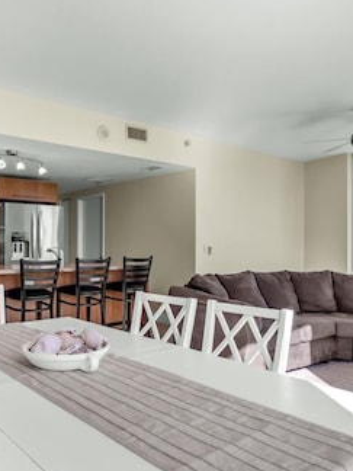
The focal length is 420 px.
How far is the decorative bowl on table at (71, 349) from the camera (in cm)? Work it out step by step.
Edge pixels: (21, 349), (109, 349)
Actual size ≈ 30.9 cm
Size in the image = 109 - 21 = 88 px
Distance from the camera = focal length · actual size / size in the image = 420 · 30.9 / 88 = 147.5 cm
